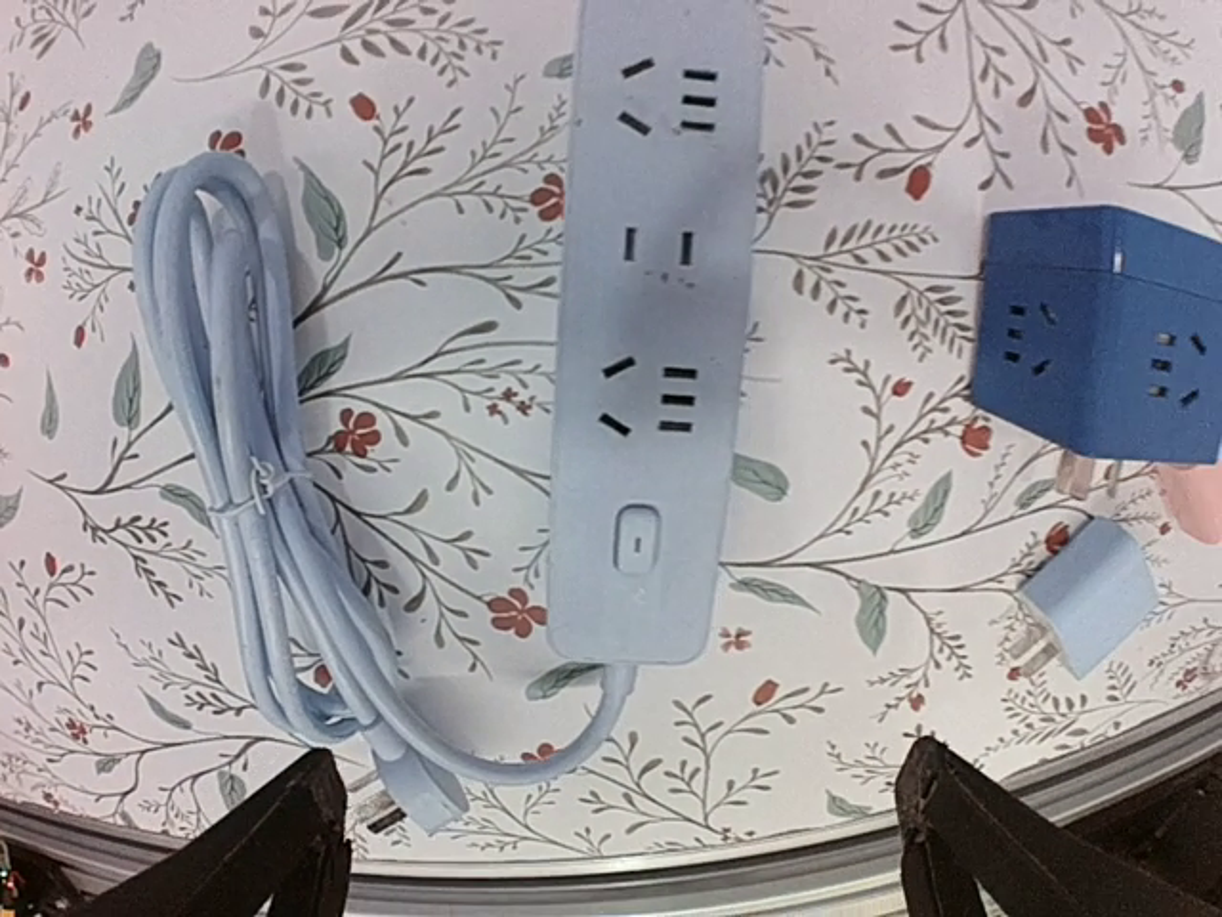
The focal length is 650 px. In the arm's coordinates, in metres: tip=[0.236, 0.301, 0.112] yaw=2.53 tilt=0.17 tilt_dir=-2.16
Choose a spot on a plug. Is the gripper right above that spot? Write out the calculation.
Plug: pixel (411, 791)
Going straight down, the gripper lands at: (619, 587)
Gap right in the picture ≈ -0.066 m
Gap up in the picture ≈ -0.071 m
Picture right, in the arm's axes = (cos(yaw), sin(yaw)) = (cos(2.53), sin(2.53)) = (-0.819, 0.574)
Picture up, in the arm's axes = (-sin(yaw), cos(yaw)) = (-0.574, -0.819)
Move = gap right × picture right + gap up × picture up = -0.066 × (-0.819, 0.574) + (-0.071) × (-0.574, -0.819) = (0.095, 0.020) m
Target = tip + move = (0.236, 0.301) + (0.095, 0.020) = (0.331, 0.321) m
Length of the move = √(0.095² + 0.020²) = 0.097 m
Lined up (within 0.02 m)? 0.097 ≥ 0.02, so no
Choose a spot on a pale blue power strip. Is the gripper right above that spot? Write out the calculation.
Pale blue power strip: pixel (650, 325)
Going straight down, the gripper lands at: (619, 587)
Gap right in the picture ≈ 0.009 m
Gap up in the picture ≈ 0.066 m
Picture right, in the arm's axes = (cos(yaw), sin(yaw)) = (cos(2.53), sin(2.53)) = (-0.819, 0.574)
Picture up, in the arm's axes = (-sin(yaw), cos(yaw)) = (-0.574, -0.819)
Move = gap right × picture right + gap up × picture up = 0.009 × (-0.819, 0.574) + 0.066 × (-0.574, -0.819) = (-0.045, -0.049) m
Target = tip + move = (0.236, 0.301) + (-0.045, -0.049) = (0.191, 0.252) m
Length of the move = √((-0.045)² + (-0.049)²) = 0.067 m
Lined up (within 0.02 m)? 0.067 ≥ 0.02, so no
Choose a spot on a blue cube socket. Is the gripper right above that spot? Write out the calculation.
Blue cube socket: pixel (1098, 335)
Going straight down, the gripper lands at: (619, 587)
Gap right in the picture ≈ 0.111 m
Gap up in the picture ≈ 0.068 m
Picture right, in the arm's axes = (cos(yaw), sin(yaw)) = (cos(2.53), sin(2.53)) = (-0.819, 0.574)
Picture up, in the arm's axes = (-sin(yaw), cos(yaw)) = (-0.574, -0.819)
Move = gap right × picture right + gap up × picture up = 0.111 × (-0.819, 0.574) + 0.068 × (-0.574, -0.819) = (-0.130, 0.008) m
Target = tip + move = (0.236, 0.301) + (-0.130, 0.008) = (0.106, 0.309) m
Length of the move = √((-0.130)² + 0.008²) = 0.130 m
Lined up (within 0.02 m)? 0.130 ≥ 0.02, so no
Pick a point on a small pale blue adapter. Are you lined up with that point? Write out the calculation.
Small pale blue adapter: pixel (1079, 598)
Going straight down, the gripper lands at: (619, 587)
Gap right in the picture ≈ 0.151 m
Gap up in the picture ≈ -0.019 m
Picture right, in the arm's axes = (cos(yaw), sin(yaw)) = (cos(2.53), sin(2.53)) = (-0.819, 0.574)
Picture up, in the arm's axes = (-sin(yaw), cos(yaw)) = (-0.574, -0.819)
Move = gap right × picture right + gap up × picture up = 0.151 × (-0.819, 0.574) + (-0.019) × (-0.574, -0.819) = (-0.113, 0.102) m
Target = tip + move = (0.236, 0.301) + (-0.113, 0.102) = (0.123, 0.403) m
Length of the move = √((-0.113)² + 0.102²) = 0.152 m
Lined up (within 0.02 m)? 0.152 ≥ 0.02, so no
